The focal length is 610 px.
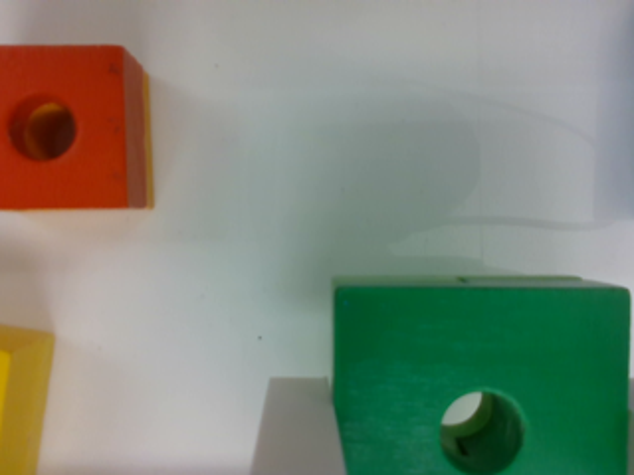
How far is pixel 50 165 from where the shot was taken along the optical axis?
5.89 inches

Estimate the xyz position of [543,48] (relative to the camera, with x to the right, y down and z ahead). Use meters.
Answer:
(0.067, -0.056, 0.183)

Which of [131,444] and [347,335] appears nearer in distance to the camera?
[347,335]

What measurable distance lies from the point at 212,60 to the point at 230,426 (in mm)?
109

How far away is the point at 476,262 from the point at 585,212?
1.42 inches

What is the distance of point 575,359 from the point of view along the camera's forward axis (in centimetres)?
11.5

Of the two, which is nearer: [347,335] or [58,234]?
[347,335]

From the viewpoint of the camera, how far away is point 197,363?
0.18 metres

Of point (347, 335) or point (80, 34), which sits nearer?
point (347, 335)

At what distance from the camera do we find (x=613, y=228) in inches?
7.32

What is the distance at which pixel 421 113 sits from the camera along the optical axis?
182 mm

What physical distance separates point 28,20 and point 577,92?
162 millimetres

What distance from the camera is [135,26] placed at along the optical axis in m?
0.18

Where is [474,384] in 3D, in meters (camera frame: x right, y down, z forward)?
(0.029, 0.028, 0.115)

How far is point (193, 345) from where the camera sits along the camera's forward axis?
18.2cm

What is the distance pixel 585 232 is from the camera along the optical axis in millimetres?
186

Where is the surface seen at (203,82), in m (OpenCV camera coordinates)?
(-0.034, -0.045, 0.179)

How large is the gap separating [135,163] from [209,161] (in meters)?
0.03

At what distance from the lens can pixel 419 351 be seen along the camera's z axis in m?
0.12

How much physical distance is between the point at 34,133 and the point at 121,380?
7.5 centimetres

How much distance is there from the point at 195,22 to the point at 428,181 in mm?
83
